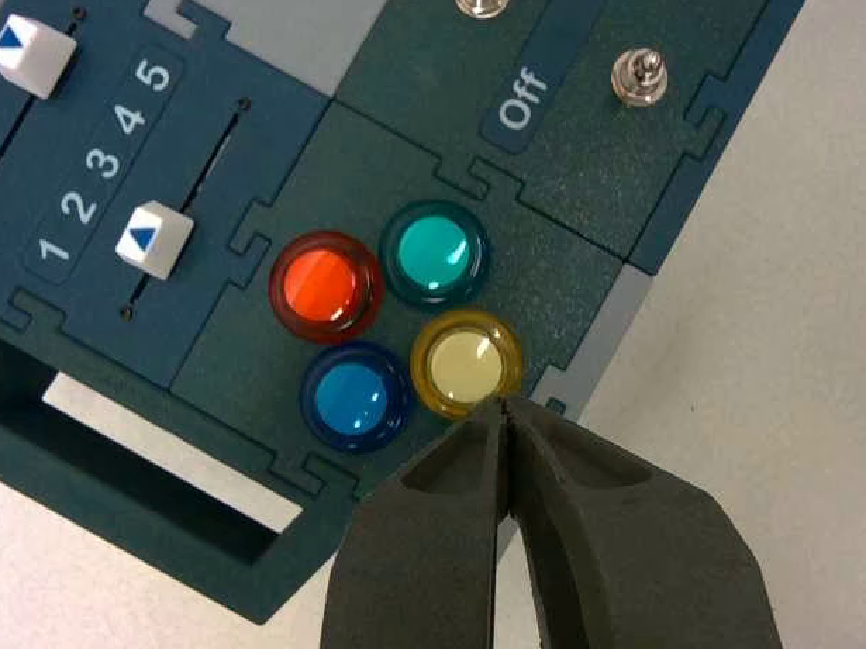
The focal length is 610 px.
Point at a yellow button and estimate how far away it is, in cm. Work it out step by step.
Position in the image: (465, 363)
Edges: (415, 385), (514, 335)
Span in the image = √((514 − 415)² + (385 − 335)²) = 111 px
Actual span ≈ 3.2 cm
Distance from the camera = focal length × actual span ÷ span in the image = 610 × 3.2 ÷ 111 = 17.6 cm
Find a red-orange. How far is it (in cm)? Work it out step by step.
Position in the image: (324, 285)
Edges: (268, 287), (383, 287)
Span in the image = 383 − 268 = 115 px
Actual span ≈ 3.3 cm
Distance from the camera = focal length × actual span ÷ span in the image = 610 × 3.3 ÷ 115 = 17.5 cm
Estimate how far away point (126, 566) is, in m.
0.265
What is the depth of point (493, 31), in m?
0.183
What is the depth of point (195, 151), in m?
0.182
